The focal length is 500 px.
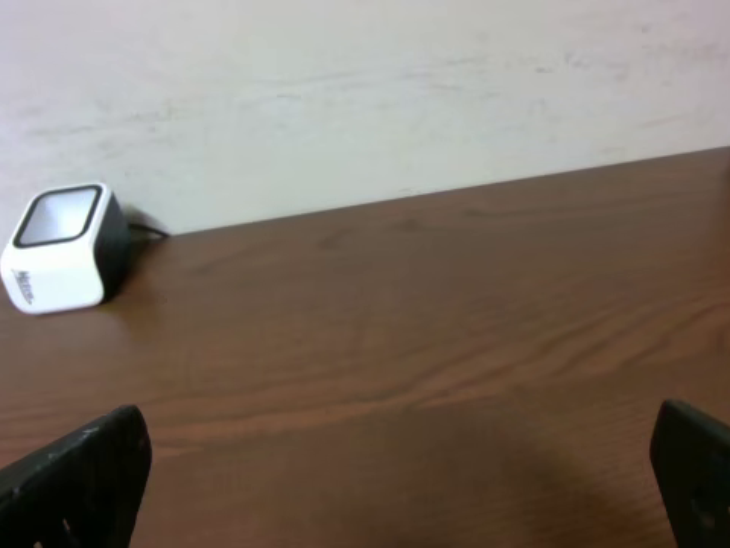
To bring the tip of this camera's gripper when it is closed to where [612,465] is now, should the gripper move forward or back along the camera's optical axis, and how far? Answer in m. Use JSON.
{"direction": "forward", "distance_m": 0.159}

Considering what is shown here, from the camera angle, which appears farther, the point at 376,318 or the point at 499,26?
the point at 499,26

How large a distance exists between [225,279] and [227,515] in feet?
0.842

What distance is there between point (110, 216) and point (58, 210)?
0.046m

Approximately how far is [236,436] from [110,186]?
37.0cm

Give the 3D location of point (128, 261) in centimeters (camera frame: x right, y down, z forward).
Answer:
(-25.4, -1.4, 54.6)

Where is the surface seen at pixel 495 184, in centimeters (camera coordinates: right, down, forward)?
(15.7, -10.7, 58.6)

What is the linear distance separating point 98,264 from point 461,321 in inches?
13.06

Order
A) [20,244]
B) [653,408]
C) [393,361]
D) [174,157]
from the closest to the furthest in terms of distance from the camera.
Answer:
[653,408], [393,361], [20,244], [174,157]

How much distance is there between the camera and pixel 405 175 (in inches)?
22.65

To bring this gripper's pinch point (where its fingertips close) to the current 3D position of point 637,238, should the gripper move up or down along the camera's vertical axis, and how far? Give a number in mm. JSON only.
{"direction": "up", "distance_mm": 67}

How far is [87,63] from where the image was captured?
49.3cm

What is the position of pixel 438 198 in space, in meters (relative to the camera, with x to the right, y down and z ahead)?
(0.087, -0.088, 0.574)

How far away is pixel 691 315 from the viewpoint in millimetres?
340

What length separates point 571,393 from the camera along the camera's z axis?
29.9 cm

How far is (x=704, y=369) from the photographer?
297mm

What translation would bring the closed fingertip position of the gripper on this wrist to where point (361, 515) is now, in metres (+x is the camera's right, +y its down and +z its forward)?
(-0.007, 0.090, 0.160)

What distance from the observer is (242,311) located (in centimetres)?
43.4

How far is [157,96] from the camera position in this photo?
1.682ft

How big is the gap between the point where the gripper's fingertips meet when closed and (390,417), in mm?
220

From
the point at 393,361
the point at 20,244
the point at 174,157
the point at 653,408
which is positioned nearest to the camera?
the point at 653,408

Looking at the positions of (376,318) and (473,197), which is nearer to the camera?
(376,318)

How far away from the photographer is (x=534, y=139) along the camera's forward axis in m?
0.564

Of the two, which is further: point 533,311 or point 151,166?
point 151,166

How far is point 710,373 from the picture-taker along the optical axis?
0.292m

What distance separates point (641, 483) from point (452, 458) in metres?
0.097

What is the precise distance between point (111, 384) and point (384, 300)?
21.6 cm
